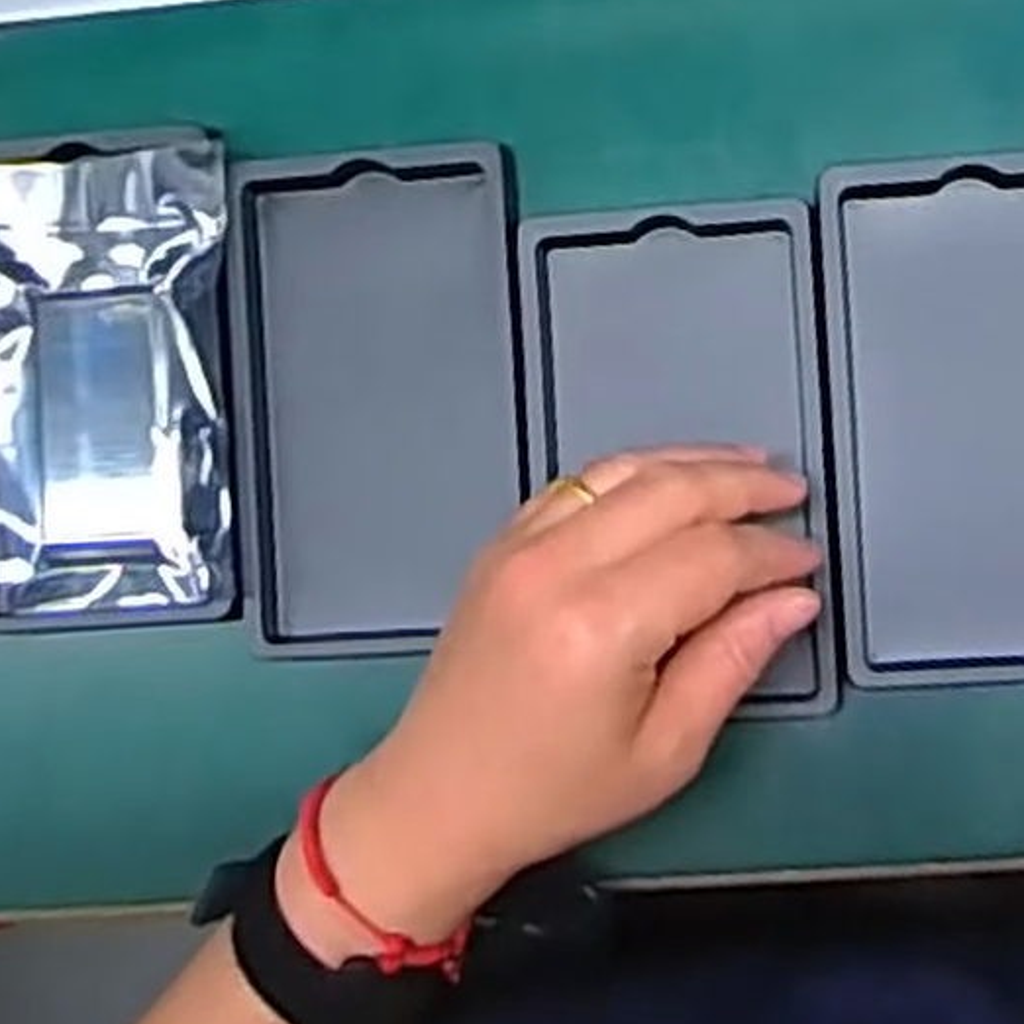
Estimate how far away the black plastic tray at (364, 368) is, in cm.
48.3
